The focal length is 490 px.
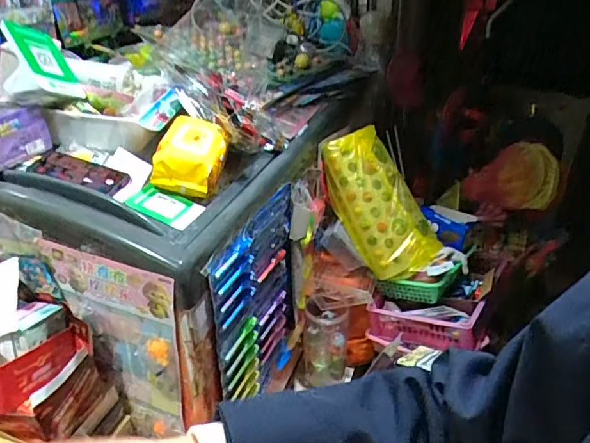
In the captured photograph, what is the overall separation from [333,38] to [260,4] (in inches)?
12.12

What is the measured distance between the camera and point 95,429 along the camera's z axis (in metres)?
0.912

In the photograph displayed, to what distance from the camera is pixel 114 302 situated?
0.830m

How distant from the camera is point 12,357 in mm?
804

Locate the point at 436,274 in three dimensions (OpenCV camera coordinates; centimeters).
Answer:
(36.7, 13.8, 127.5)

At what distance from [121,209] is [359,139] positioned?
2.349 feet

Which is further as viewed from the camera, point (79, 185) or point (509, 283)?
point (509, 283)

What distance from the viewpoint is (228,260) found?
0.884 metres

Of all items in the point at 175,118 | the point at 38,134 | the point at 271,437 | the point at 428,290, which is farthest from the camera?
the point at 428,290

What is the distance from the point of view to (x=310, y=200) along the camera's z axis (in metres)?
1.263

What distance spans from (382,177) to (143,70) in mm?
662

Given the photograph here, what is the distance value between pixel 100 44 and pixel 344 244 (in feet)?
2.831

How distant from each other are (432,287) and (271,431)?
1.059 m

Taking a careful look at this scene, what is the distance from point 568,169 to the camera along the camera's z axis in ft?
4.453

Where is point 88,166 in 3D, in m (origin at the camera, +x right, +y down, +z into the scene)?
(-0.374, -0.099, 0.893)

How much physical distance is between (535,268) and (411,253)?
0.508 m

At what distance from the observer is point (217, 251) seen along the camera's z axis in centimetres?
85.0

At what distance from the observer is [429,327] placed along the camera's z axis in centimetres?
125.4

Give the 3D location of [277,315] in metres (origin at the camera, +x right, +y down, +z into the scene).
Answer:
(-0.041, 0.219, 1.149)

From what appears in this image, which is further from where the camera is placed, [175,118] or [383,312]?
[383,312]

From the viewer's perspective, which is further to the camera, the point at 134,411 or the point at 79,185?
the point at 134,411

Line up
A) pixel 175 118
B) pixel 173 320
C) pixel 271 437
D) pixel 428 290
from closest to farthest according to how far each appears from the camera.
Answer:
pixel 271 437 → pixel 173 320 → pixel 175 118 → pixel 428 290

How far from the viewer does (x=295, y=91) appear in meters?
1.395
